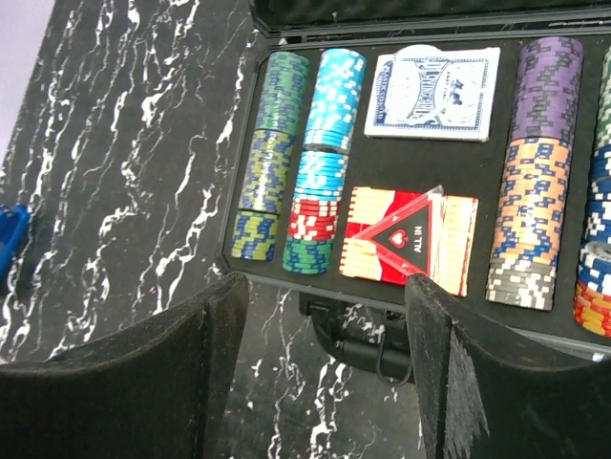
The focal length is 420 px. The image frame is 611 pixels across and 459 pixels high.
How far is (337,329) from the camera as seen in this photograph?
32.8 cm

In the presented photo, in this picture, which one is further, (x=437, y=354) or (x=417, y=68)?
(x=417, y=68)

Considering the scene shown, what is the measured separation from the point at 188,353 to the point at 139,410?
2.3 cm

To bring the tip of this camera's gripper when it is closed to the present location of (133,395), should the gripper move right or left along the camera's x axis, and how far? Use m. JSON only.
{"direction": "left", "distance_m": 0.036}

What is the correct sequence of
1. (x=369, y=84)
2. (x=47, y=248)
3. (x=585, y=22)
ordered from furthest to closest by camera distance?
(x=47, y=248) → (x=369, y=84) → (x=585, y=22)

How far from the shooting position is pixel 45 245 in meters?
0.57

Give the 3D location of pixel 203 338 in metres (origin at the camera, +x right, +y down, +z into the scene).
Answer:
(-0.025, 0.027, 0.106)

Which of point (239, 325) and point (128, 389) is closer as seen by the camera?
point (128, 389)

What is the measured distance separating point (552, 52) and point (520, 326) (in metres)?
0.18

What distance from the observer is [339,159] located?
12.48 inches

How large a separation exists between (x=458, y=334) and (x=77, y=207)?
1.850 ft

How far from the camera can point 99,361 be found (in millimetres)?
72

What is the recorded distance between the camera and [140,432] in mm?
74

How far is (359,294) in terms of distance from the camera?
0.30m

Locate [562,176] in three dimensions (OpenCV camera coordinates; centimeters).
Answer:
(15.8, -3.3, 24.0)

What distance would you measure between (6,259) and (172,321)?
2.024ft

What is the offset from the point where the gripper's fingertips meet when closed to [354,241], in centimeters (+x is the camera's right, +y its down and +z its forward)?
(2.9, -1.0, 15.0)

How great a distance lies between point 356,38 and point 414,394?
11.49 inches

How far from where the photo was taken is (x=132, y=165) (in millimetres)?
513

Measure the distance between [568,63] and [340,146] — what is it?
0.16m

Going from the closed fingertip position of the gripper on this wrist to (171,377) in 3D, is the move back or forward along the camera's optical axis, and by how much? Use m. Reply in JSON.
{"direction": "back", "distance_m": 0.062}

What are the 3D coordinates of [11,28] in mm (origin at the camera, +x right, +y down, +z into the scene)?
(-415, -286, 629)

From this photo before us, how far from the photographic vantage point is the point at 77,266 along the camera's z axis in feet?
1.74

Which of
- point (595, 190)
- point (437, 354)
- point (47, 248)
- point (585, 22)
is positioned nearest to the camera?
point (437, 354)

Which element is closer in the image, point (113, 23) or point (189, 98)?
point (189, 98)

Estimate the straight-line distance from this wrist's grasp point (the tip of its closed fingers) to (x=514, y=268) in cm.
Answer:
15.2

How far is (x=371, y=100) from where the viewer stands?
31.3cm
